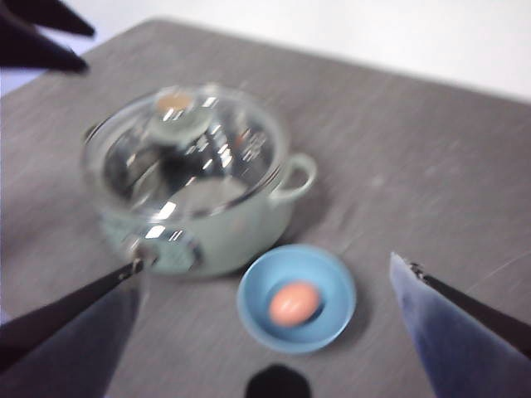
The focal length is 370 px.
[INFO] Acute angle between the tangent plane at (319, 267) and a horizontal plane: 69°
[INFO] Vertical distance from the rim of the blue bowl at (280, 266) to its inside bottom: 49 mm
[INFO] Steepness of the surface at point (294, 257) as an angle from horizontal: 72°
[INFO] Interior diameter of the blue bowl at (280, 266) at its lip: 112 mm
